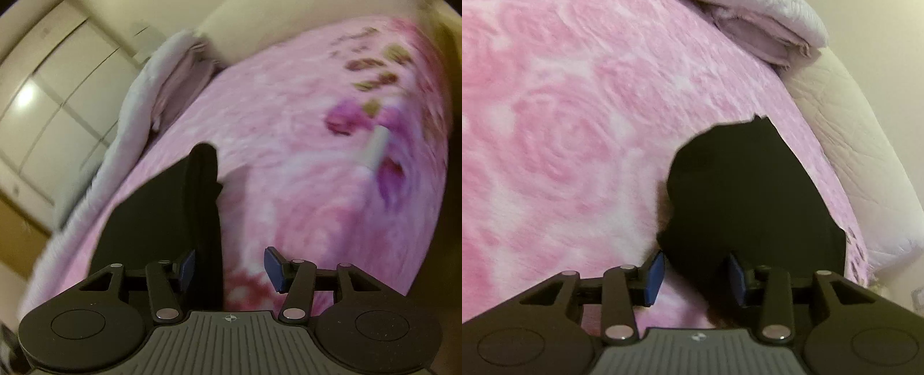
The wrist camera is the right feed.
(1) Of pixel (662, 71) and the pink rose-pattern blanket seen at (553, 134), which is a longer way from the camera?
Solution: pixel (662, 71)
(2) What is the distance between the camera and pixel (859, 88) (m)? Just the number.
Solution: 0.901
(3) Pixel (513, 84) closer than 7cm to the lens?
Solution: No.
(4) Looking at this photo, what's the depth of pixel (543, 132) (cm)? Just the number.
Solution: 16.1
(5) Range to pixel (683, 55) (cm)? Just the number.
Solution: 39.9
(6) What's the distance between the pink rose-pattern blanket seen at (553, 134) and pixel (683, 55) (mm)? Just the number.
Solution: 304
